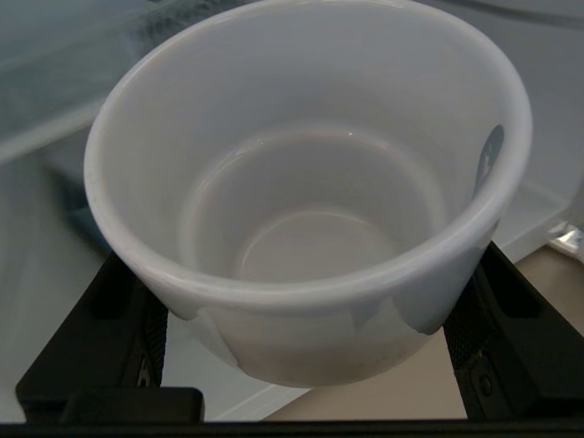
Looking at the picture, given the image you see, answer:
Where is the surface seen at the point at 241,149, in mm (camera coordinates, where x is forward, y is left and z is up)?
(118, 15, 21)

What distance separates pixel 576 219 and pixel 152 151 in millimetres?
278

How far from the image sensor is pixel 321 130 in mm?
119

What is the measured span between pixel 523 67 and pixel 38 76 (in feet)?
1.038

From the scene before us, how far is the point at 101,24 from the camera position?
0.898ft

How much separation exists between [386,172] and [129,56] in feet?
0.830

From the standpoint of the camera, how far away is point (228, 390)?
9.38 inches

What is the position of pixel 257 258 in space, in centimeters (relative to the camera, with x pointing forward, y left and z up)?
(12.6, 1.1, -1.3)

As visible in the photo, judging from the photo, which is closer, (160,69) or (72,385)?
(72,385)

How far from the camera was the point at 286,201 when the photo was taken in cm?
13.0

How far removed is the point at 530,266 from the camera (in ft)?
1.018

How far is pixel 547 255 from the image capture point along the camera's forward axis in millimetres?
314

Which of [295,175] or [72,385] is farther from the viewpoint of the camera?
[295,175]

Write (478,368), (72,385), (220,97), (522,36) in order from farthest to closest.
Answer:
(522,36), (220,97), (478,368), (72,385)

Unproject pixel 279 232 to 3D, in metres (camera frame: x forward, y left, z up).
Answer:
(0.130, 0.004, -0.004)

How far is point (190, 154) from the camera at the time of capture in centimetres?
10.7

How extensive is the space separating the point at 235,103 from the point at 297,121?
20 millimetres

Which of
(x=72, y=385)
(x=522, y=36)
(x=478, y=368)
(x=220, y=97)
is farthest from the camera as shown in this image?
(x=522, y=36)

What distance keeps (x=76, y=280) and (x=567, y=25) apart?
31.1 centimetres

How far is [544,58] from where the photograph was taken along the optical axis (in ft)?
0.744

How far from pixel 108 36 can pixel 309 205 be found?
23.9 cm

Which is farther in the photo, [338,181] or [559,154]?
[559,154]

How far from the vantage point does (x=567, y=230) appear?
10.90 inches
